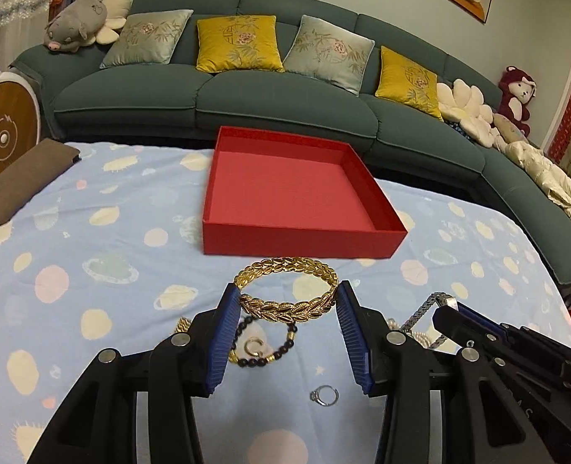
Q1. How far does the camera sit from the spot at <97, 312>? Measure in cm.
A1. roughly 19.1 cm

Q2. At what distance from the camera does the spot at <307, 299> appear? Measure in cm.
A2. roughly 26.0 cm

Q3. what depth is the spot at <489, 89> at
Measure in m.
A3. roughly 1.321 m

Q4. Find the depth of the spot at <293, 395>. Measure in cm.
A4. roughly 18.5 cm

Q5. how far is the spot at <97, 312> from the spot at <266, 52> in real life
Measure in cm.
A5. roughly 125.1 cm

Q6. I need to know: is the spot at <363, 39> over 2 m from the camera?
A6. no

